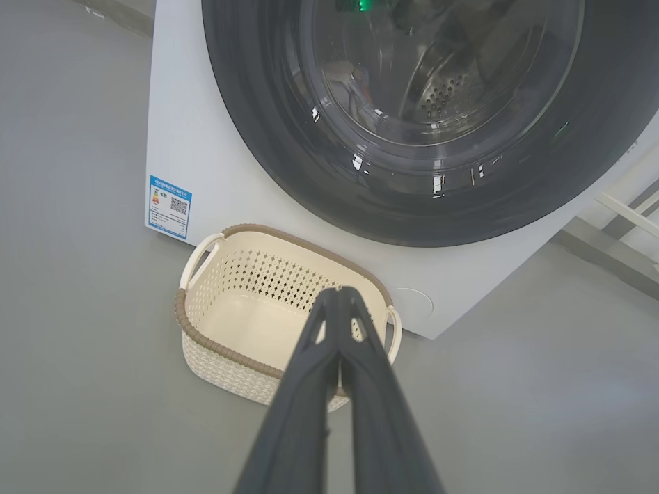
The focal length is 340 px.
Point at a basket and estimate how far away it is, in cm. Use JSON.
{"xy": [245, 300], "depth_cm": 55.6}
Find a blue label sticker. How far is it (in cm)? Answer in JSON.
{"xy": [168, 197], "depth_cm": 50.2}
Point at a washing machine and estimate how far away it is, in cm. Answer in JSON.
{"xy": [406, 126], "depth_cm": 42.6}
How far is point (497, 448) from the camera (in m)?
0.564
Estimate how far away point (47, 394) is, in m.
0.362
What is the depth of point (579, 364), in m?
0.840
